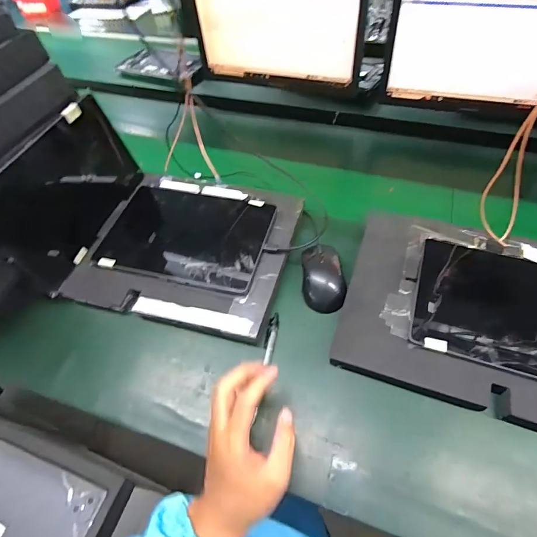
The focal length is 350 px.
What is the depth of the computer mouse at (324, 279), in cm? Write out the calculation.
Edge pixels: (323, 244), (323, 314)
Real size ≈ 10.4 cm
Size in the image = 314 - 244 = 70 px
Distance from the camera = focal length · real size / size in the image = 350 · 10.4 / 70 = 52.0 cm
